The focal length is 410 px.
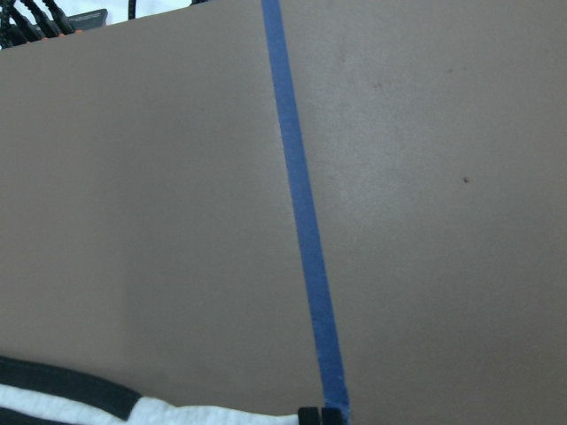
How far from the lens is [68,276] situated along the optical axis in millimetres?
202

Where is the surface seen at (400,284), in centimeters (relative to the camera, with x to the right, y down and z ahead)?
(5.1, 3.3, 18.1)

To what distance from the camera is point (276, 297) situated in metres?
0.186

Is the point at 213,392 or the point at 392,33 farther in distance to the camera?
the point at 392,33

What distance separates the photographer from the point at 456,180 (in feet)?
0.631

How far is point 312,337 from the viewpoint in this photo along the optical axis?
179 mm

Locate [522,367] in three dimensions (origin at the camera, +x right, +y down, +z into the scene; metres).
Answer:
(0.096, 0.063, 0.165)

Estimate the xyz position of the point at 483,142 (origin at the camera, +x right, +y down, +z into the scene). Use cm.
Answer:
(9.5, -3.3, 19.6)

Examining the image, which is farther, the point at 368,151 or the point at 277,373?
the point at 368,151

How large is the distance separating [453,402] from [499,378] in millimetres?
21

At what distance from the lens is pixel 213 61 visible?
9.08 inches

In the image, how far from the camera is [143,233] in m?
0.204

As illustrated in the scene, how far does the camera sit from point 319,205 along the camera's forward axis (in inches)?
7.76

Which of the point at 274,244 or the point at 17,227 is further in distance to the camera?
the point at 17,227

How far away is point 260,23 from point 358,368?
0.190m

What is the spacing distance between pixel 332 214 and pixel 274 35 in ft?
0.362

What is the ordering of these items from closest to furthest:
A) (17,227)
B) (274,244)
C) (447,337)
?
(447,337), (274,244), (17,227)

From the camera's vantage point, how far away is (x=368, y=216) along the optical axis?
192 millimetres

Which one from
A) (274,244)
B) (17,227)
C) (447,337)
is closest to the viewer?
(447,337)

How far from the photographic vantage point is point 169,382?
0.594ft

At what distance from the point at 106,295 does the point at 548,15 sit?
266 mm

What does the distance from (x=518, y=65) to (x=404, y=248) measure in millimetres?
113

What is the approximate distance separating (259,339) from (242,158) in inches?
3.52
